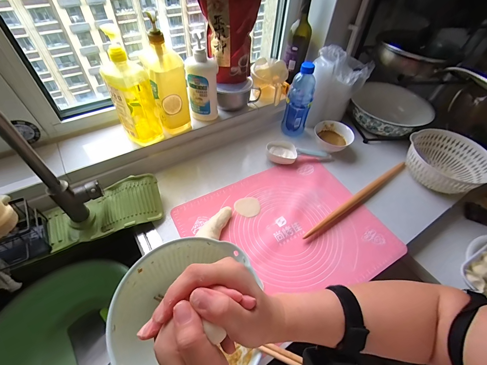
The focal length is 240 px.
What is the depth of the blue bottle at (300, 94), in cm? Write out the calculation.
Edges: (309, 61), (290, 136)
Actual size ≈ 25.8 cm
Apparent size = √((309 − 290)² + (136 − 61)²) = 77 px
Depth = focal length × actual size / apparent size = 240 × 25.8 / 77 = 80.4 cm
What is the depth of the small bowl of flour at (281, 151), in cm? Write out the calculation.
Edges: (266, 153), (297, 153)
Actual size ≈ 10.1 cm
Apparent size = 297 − 266 = 31 px
Depth = focal length × actual size / apparent size = 240 × 10.1 / 31 = 78.2 cm
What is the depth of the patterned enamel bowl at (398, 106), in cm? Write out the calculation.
Edges: (351, 98), (434, 119)
Actual size ≈ 31.8 cm
Apparent size = √((434 − 351)² + (119 − 98)²) = 86 px
Depth = focal length × actual size / apparent size = 240 × 31.8 / 86 = 88.7 cm
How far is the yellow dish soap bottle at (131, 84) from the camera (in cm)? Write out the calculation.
Edges: (102, 24), (153, 143)
Actual size ≈ 32.5 cm
Apparent size = √((153 − 102)² + (143 − 24)²) = 129 px
Depth = focal length × actual size / apparent size = 240 × 32.5 / 129 = 60.5 cm
